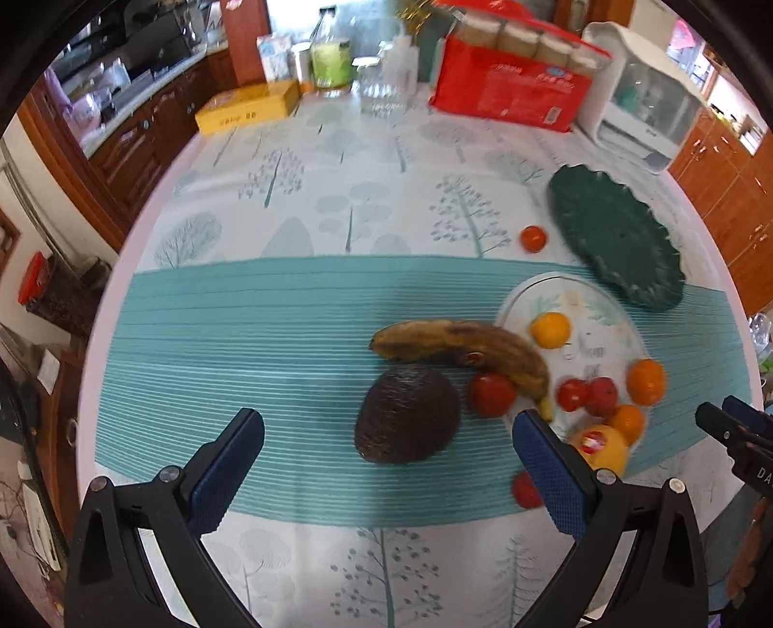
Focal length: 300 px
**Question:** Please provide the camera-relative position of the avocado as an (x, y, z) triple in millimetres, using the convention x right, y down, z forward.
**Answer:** (14, 51, 160)

